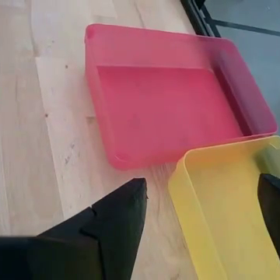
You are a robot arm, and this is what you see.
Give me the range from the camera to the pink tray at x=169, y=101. 39.9 centimeters
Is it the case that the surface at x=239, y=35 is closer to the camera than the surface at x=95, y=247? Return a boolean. False
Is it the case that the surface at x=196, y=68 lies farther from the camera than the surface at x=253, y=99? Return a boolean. True
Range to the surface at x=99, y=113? 32.1 centimeters
